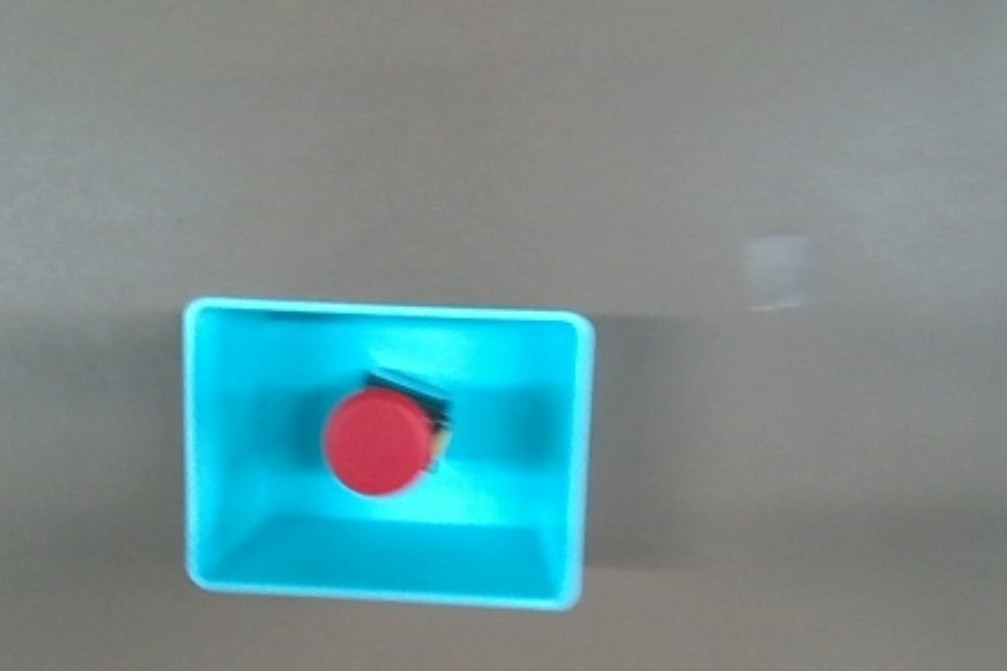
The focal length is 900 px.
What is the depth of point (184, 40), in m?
0.372
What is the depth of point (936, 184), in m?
0.365
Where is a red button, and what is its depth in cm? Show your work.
Position in the image: (379, 430)
Edge pixels: (323, 441), (432, 441)
Span in the image = 432 - 323 = 109 px
Actual span ≈ 3.8 cm
Distance from the camera = focal length * actual span / span in the image = 900 * 3.8 / 109 = 31.4 cm
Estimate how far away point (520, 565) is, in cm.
35.7
